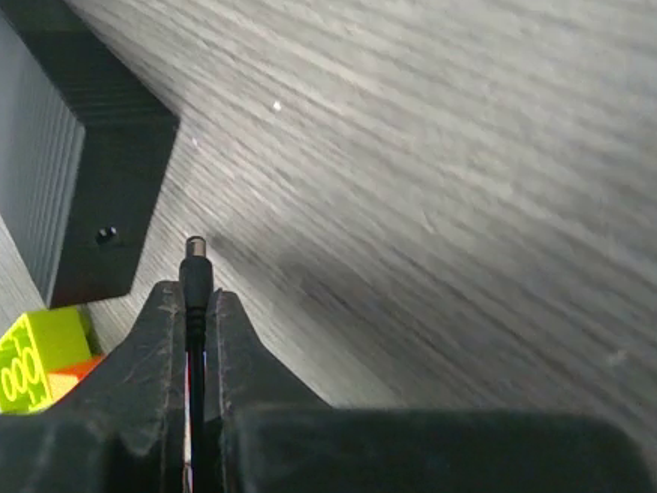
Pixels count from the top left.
**Question:** Which one is closer to the lens, the point at column 3, row 181 or the point at column 197, row 161, in this image?
[A] the point at column 197, row 161
[B] the point at column 3, row 181
**Answer:** [A] the point at column 197, row 161

**Question:** Tell me the distance between the point at column 185, row 54 and the point at column 3, row 181.
[A] 26 cm
[B] 15 cm
[C] 8 cm
**Answer:** [C] 8 cm

**Question:** Please compute the straight-line distance between the point at column 627, row 9 and the point at column 188, row 113.
[A] 7 cm
[B] 16 cm
[C] 10 cm
[D] 25 cm
**Answer:** [C] 10 cm

**Question:** Which is more close to camera, the point at column 185, row 54 or the point at column 627, row 9?
[A] the point at column 627, row 9
[B] the point at column 185, row 54
**Answer:** [A] the point at column 627, row 9

**Question:** Need depth of the point at column 489, row 242 from the camera.
[A] 11 cm
[B] 23 cm
**Answer:** [A] 11 cm

**Question:** Report the depth value at the point at column 188, row 113.
[A] 23 cm
[B] 45 cm
[C] 16 cm
[D] 32 cm
**Answer:** [C] 16 cm

